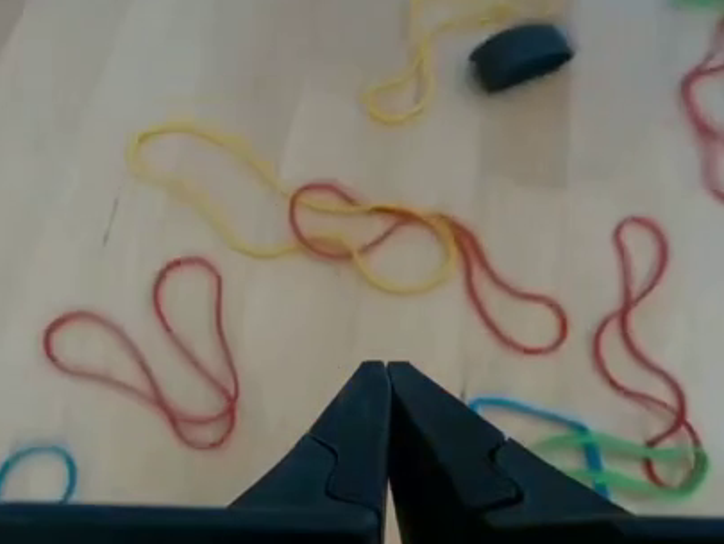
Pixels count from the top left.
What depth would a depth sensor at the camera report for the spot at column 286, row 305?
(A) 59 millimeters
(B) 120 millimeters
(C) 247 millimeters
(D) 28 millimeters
C
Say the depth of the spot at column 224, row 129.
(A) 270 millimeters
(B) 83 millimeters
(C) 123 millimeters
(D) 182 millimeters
A
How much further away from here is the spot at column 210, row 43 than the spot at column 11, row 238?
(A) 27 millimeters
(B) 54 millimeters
B
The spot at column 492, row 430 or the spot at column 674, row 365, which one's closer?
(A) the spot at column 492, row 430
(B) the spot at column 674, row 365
A
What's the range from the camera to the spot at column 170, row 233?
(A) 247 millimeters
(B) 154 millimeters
A
